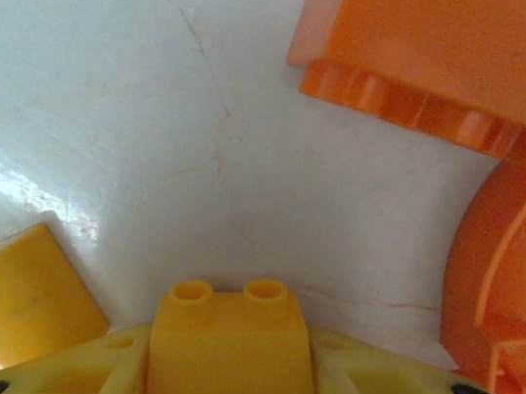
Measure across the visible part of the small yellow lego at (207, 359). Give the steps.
True span ≈ 3.2 cm
Edges: (148, 359), (312, 359)
Apparent span = 312 − 148 = 164 px
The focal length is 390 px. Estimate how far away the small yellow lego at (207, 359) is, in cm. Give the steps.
Depth = focal length × true span ÷ apparent span = 390 × 3.2 ÷ 164 = 7.6 cm
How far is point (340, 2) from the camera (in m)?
0.046
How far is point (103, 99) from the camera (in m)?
0.078
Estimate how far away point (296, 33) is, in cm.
7.2
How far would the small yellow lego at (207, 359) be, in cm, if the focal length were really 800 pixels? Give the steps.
Depth = focal length × true span ÷ apparent span = 800 × 3.2 ÷ 164 = 15.6 cm
